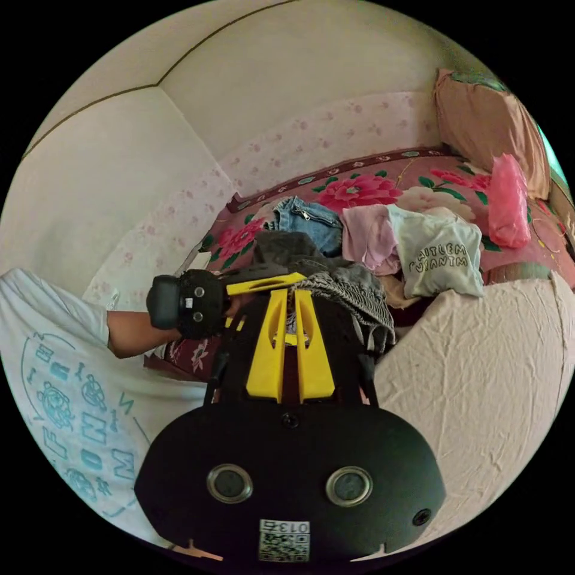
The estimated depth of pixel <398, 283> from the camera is 40.6 centimetres.
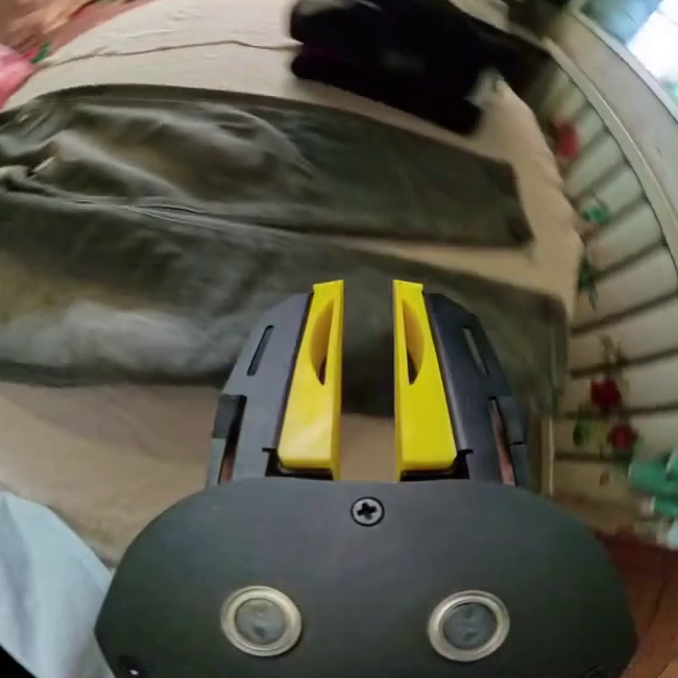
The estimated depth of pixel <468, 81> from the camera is 29.7 centimetres.
